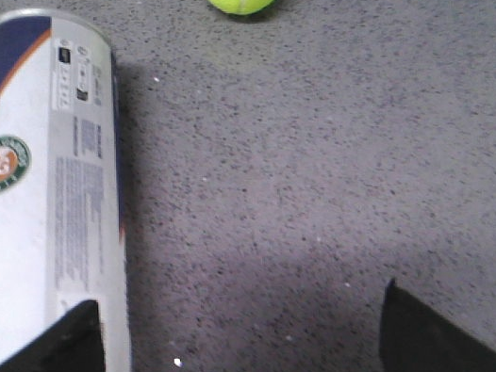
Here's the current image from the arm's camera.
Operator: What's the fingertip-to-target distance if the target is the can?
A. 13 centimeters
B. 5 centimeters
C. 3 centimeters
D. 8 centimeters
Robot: A
